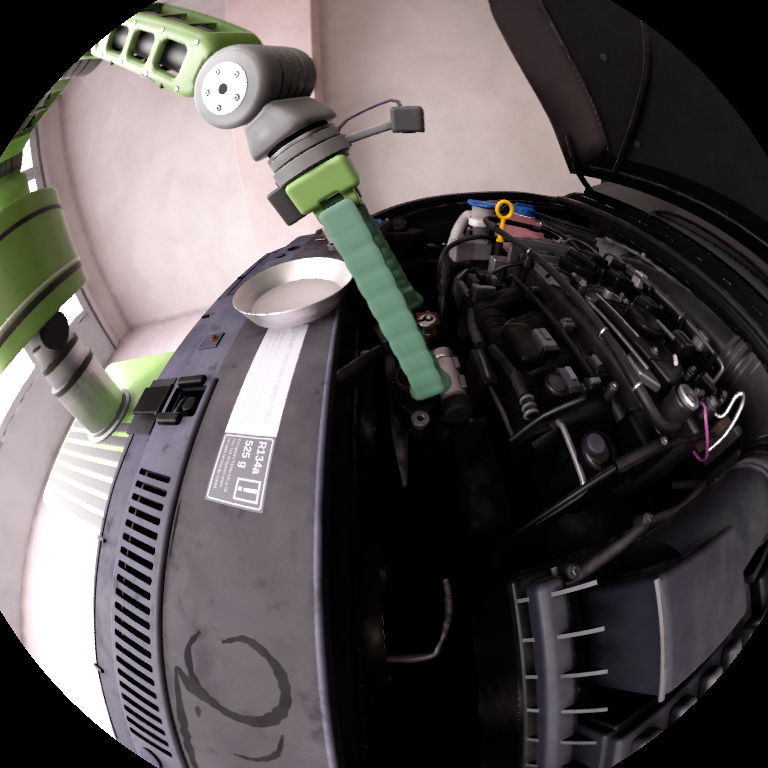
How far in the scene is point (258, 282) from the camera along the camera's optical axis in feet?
1.054

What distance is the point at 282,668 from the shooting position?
7.6 cm

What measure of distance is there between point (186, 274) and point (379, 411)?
1945mm

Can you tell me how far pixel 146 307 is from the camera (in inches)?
67.73

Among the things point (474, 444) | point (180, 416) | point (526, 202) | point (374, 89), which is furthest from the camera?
point (374, 89)

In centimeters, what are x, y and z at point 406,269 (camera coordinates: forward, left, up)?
(71.9, -6.4, 32.7)

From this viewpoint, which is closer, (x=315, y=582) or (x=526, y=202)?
(x=315, y=582)

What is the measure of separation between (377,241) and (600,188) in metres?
1.066

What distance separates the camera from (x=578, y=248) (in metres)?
0.477

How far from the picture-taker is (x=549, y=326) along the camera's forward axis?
1.064 ft

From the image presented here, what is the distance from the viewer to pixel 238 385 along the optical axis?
21.7 cm

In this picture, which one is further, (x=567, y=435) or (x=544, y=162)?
(x=544, y=162)

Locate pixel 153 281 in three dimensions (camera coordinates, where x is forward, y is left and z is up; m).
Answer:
(1.562, 1.950, 0.867)

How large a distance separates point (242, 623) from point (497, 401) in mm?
310

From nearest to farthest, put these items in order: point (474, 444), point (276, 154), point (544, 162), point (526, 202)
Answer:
1. point (276, 154)
2. point (474, 444)
3. point (526, 202)
4. point (544, 162)

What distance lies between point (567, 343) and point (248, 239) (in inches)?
76.11

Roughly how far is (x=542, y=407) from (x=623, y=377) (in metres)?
0.115

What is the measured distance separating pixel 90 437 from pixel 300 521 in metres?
0.806

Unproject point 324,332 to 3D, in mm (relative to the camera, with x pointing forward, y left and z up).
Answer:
(263, 60, 52)

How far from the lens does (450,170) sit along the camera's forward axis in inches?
49.36

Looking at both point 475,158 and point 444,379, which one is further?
point 475,158

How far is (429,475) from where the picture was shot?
28.88 inches

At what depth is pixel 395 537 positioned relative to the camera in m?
0.615
